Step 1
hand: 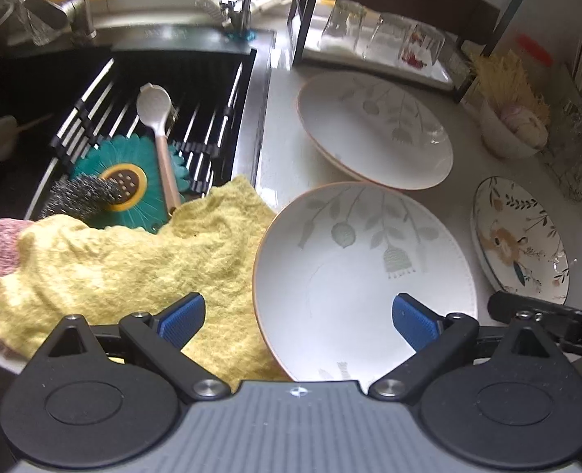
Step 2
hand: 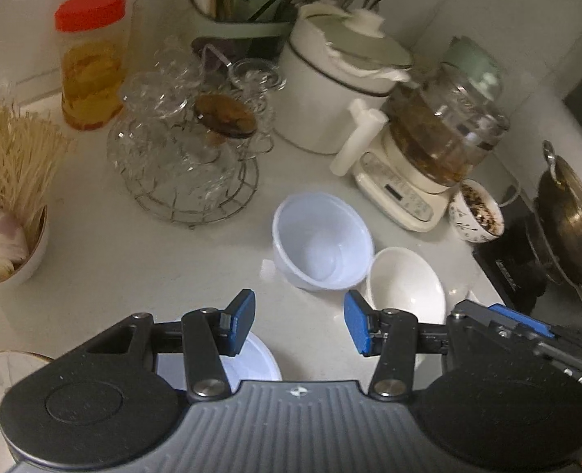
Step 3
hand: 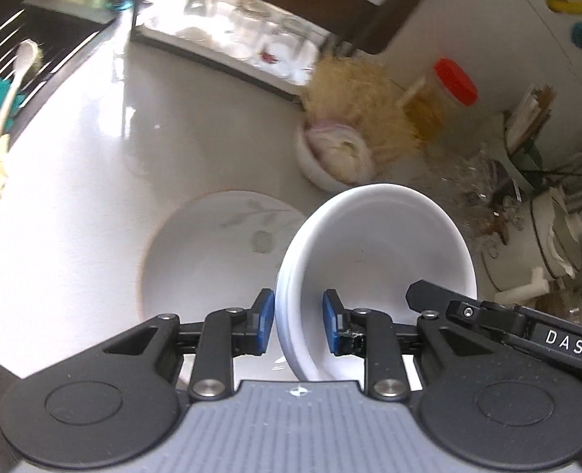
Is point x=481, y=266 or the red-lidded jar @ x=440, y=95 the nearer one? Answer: The red-lidded jar @ x=440, y=95.
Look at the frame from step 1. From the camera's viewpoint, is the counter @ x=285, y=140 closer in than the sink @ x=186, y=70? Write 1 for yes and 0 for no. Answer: 1
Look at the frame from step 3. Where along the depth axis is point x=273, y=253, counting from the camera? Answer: Close to 29.8 cm.
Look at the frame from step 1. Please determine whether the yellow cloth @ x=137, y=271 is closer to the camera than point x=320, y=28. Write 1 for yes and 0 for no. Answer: 1
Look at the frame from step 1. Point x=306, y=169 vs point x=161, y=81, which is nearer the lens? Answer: Looks like point x=306, y=169.
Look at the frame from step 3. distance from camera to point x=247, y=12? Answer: It's about 34.3 cm away.
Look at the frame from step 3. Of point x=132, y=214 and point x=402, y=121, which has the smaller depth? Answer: Point x=132, y=214 is nearer the lens.
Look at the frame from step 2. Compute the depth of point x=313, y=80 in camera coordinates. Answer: It's roughly 35.2 cm from the lens.
